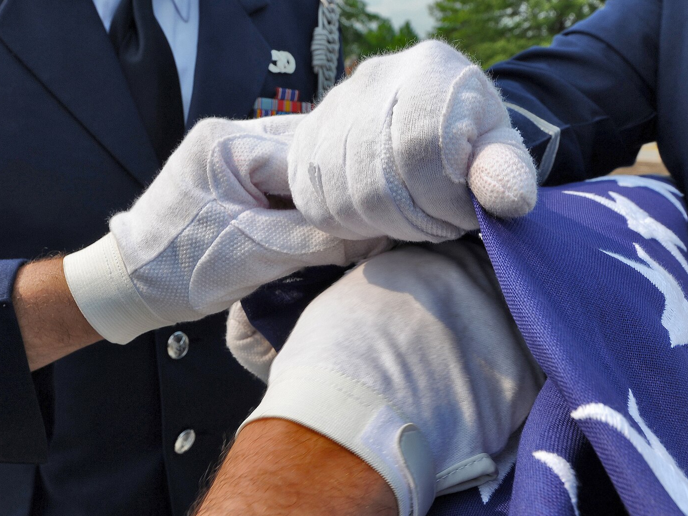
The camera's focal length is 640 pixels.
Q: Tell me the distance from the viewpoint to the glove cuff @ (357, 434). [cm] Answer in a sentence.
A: The glove cuff @ (357, 434) is at a depth of 28.9cm.
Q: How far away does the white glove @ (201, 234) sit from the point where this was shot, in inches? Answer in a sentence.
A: In camera coordinates, the white glove @ (201, 234) has a depth of 15.2in.
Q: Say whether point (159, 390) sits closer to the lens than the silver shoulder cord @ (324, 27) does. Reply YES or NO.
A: YES
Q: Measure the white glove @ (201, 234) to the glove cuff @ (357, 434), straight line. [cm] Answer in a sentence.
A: Between the white glove @ (201, 234) and the glove cuff @ (357, 434), the distance is 16.2cm.
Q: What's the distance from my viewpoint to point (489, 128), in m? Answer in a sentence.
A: From where the picture was taken, point (489, 128) is about 0.325m away.
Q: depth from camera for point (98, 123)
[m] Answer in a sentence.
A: The distance from the camera to point (98, 123) is 0.544m.
